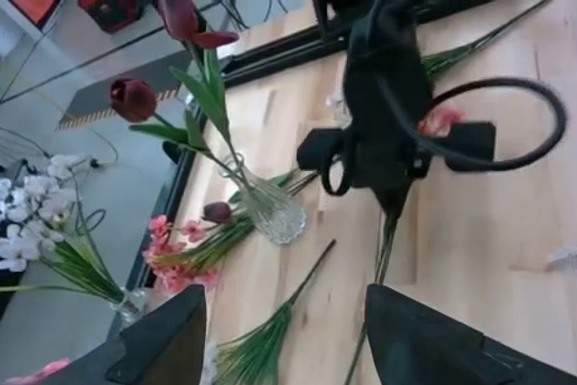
1. Would the vase at x=278, y=215 remain out ahead of the end effector after it moves 0.5 metres forward?
No.
